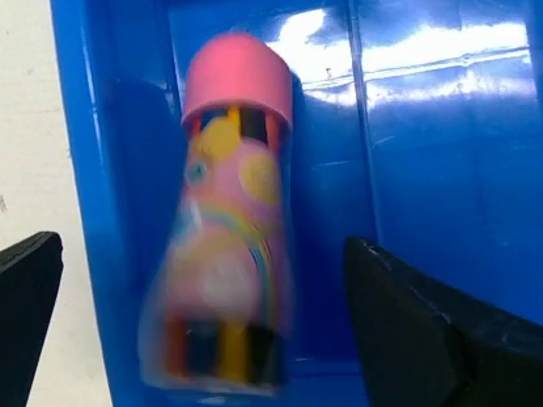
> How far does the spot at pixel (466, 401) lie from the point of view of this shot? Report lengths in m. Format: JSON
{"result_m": 0.082}
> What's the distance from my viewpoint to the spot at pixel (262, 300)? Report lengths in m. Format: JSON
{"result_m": 0.153}
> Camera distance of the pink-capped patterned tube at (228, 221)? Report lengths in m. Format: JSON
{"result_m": 0.159}
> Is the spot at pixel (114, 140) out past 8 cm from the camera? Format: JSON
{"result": true}
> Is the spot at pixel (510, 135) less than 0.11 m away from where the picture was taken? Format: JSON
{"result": false}
